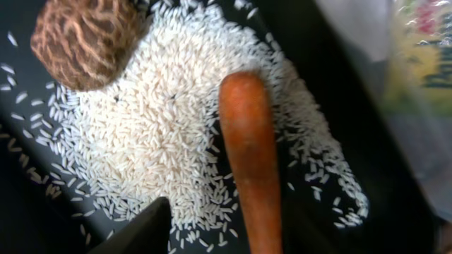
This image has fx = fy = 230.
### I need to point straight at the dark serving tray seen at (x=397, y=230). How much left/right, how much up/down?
4.4 inches right, 2.0 inches down

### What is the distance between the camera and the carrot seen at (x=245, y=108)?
around 4.4 inches

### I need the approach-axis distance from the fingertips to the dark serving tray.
around 1.3 inches

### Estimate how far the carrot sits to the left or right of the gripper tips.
0.4 inches right

